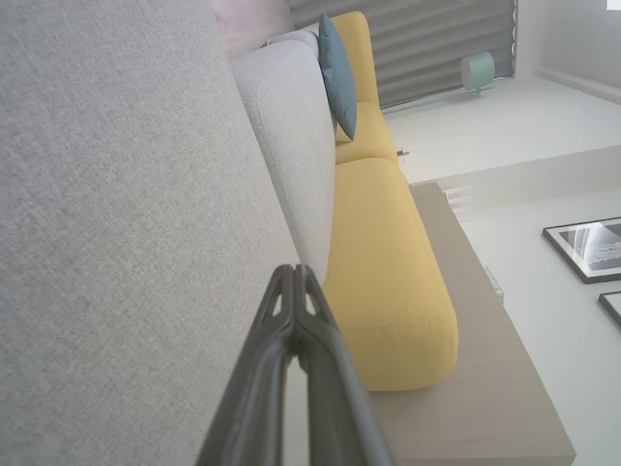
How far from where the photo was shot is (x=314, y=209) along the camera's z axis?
0.776 metres

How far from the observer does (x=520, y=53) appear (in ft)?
10.604

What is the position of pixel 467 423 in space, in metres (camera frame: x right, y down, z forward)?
(0.423, 0.514, 0.838)

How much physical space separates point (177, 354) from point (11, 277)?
0.103m

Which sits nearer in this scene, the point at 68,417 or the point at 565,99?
the point at 68,417

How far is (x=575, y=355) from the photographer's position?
1140 millimetres

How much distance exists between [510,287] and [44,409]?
1.722 metres

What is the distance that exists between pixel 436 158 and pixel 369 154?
2.322ft

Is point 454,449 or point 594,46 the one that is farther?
point 594,46

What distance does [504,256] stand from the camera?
165.8 centimetres

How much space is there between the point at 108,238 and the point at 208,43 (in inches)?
10.21

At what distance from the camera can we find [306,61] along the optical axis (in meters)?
1.138

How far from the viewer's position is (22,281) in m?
0.115

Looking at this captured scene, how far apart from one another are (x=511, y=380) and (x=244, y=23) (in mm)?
1923

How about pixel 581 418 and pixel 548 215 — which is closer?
pixel 581 418

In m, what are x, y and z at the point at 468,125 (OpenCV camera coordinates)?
(1.246, -0.850, 2.580)

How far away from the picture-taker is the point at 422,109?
3.248m

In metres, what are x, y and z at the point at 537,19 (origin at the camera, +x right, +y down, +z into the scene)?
(2.149, -2.025, 3.064)

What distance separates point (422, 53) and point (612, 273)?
2843 millimetres

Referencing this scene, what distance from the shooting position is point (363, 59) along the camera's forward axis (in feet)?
8.637

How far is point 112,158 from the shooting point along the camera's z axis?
0.164 metres

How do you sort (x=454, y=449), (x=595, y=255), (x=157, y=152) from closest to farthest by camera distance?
1. (x=157, y=152)
2. (x=454, y=449)
3. (x=595, y=255)

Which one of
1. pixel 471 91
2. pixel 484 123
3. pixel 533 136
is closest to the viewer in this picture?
pixel 533 136
